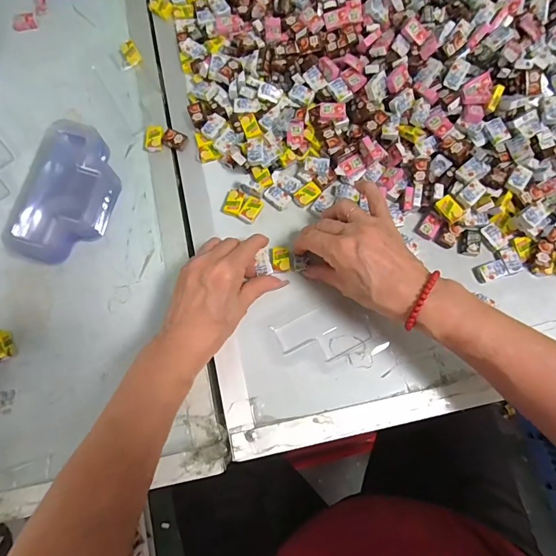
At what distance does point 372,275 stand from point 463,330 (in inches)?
3.02

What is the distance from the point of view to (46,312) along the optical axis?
15.21 inches

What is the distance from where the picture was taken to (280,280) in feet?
1.231

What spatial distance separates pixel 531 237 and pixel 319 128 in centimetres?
24.1

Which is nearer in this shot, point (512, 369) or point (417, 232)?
point (512, 369)

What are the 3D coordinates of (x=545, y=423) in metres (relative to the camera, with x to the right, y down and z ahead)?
(0.189, 0.103, 0.273)

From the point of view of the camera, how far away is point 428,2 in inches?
17.22

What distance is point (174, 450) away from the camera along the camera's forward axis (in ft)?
1.152

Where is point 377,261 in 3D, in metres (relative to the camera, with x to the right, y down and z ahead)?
(0.080, -0.014, 0.310)

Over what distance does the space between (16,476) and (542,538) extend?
1193mm

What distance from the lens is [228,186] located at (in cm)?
41.6

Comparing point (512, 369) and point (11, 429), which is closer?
point (512, 369)

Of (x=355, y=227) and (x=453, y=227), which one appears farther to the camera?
(x=453, y=227)

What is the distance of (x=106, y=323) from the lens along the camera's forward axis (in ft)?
1.261

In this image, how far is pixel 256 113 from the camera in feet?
1.372

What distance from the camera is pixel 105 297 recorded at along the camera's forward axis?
0.390 meters

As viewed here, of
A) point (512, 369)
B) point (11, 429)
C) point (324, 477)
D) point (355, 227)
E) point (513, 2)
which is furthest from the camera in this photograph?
point (324, 477)

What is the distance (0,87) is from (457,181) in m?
0.522

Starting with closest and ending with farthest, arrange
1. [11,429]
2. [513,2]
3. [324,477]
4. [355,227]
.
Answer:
[355,227] < [11,429] < [513,2] < [324,477]

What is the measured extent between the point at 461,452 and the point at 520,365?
25.0cm

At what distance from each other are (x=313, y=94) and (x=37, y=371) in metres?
0.397

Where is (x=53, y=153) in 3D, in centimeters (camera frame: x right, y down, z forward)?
(-22.5, -12.5, 38.9)

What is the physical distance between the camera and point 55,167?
388mm
